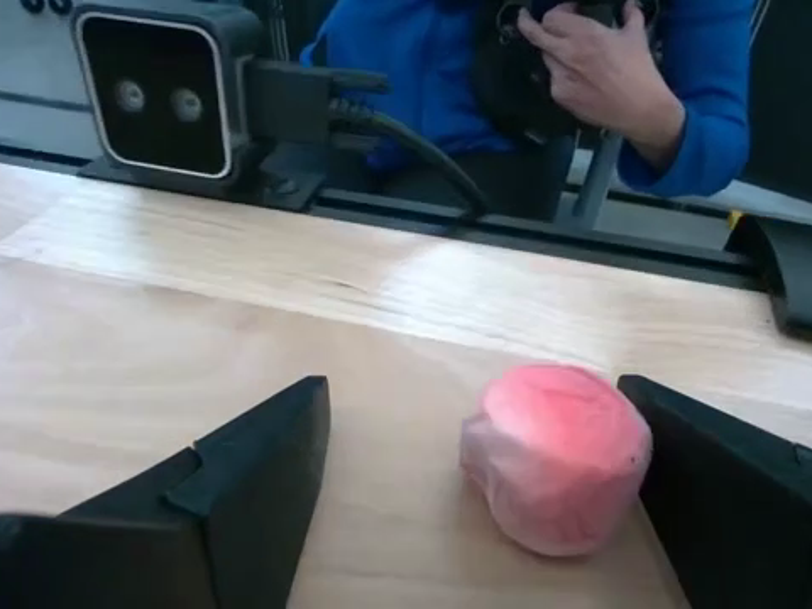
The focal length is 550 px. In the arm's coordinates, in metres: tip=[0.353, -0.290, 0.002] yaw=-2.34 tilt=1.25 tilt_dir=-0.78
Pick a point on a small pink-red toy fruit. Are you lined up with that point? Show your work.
Small pink-red toy fruit: pixel (559, 457)
Going straight down, the gripper lands at: (473, 424)
Offset right in the image ≈ 0.009 m
Offset up in the image ≈ -0.025 m
Image right, in the arm's axes = (cos(yaw), sin(yaw)) = (cos(-2.34), sin(-2.34)) = (-0.696, -0.718)
Image up, in the arm's axes = (-sin(yaw), cos(yaw)) = (0.718, -0.696)
Move = offset right × image right + offset up × image up = 0.009 × (-0.696, -0.718) + (-0.025) × (0.718, -0.696) = (-0.024, 0.011) m
Target = tip + move = (0.353, -0.290) + (-0.024, 0.011) = (0.329, -0.279) m
Distance to move = √((-0.024)² + 0.011²) = 0.026 m
Lined up (within 0.02 m)? 0.026 ≥ 0.02, so no
